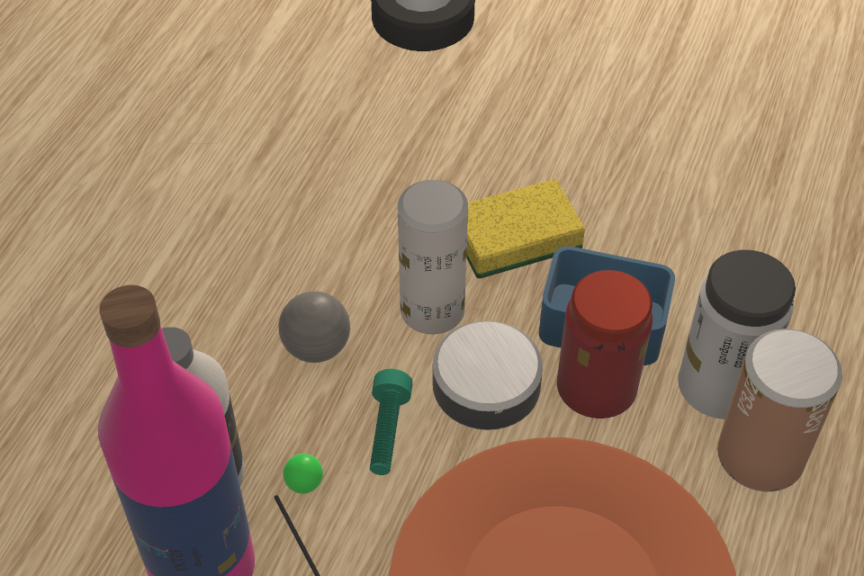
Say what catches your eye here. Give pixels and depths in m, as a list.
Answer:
- sponge [520, 228]: 1.113 m

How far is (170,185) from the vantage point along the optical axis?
1.18 meters

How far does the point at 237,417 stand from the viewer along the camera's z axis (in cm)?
102.7

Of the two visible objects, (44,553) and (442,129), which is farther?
(442,129)

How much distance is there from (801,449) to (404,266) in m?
0.32

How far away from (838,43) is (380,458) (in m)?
0.66

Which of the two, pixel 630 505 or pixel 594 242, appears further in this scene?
pixel 594 242

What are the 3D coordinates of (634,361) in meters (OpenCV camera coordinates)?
(0.148, 0.054, 0.970)

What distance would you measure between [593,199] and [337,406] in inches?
12.15

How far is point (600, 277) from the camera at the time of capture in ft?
3.17

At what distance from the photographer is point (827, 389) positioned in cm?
89.7

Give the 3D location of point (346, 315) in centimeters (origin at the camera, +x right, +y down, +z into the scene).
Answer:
(-6.8, 2.2, 103.8)

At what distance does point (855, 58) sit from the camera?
50.65 inches

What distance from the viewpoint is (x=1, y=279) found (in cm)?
111.2

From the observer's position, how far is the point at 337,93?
1.25 m

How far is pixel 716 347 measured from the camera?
37.75 inches

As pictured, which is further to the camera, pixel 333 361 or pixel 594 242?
pixel 594 242

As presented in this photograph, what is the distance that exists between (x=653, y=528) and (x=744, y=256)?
20.8cm
